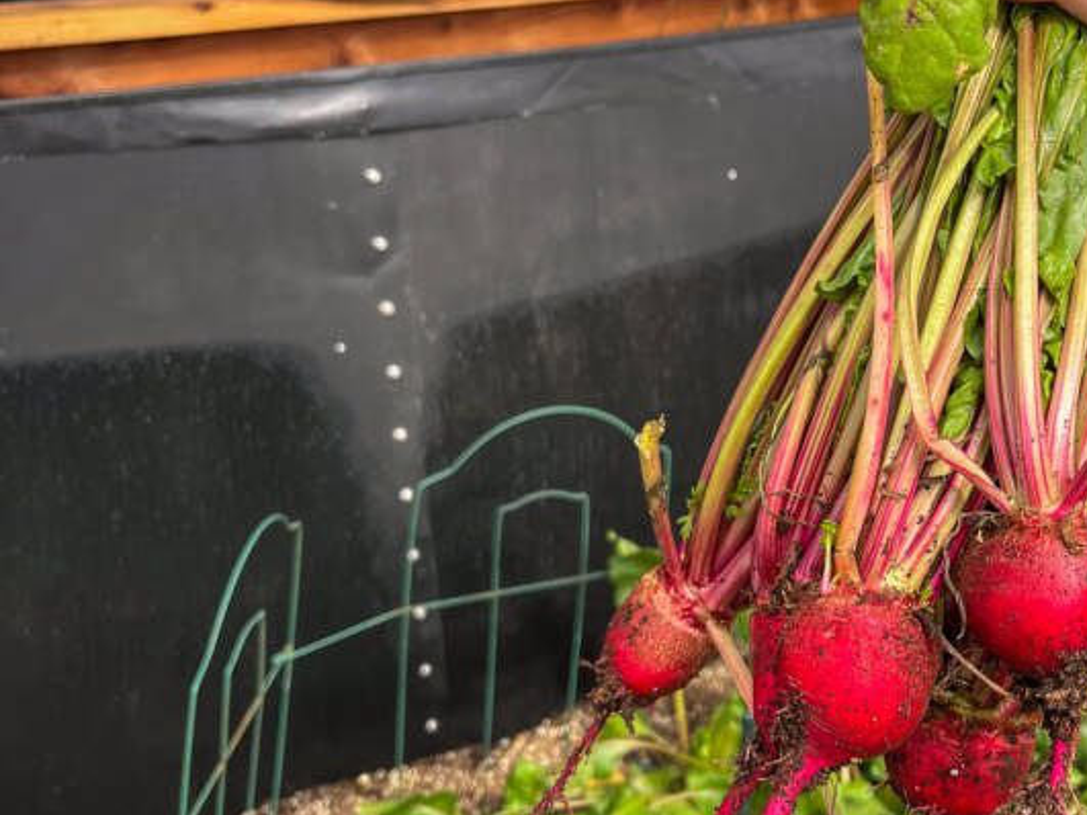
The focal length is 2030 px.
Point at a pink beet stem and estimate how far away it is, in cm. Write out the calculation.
Position in the image: (877, 351)
Endpoints: (856, 584), (873, 76)
Apparent span = √((873 - 856)² + (584 - 76)²) = 508 px
True span ≈ 20.3 cm
Depth = focal length × true span / apparent span = 2030 × 20.3 / 508 = 81.1 cm
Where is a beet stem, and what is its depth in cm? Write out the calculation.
Position in the image: (1030, 271)
Endpoints: (1026, 17), (1038, 508)
Apparent span = √((1038 - 1026)² + (508 - 17)²) = 491 px
True span ≈ 19.9 cm
Depth = focal length × true span / apparent span = 2030 × 19.9 / 491 = 82.3 cm
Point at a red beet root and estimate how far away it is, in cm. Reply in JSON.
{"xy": [627, 680], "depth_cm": 86.3}
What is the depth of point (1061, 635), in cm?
79.1
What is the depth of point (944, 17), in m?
0.786
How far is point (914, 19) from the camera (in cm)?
78.7
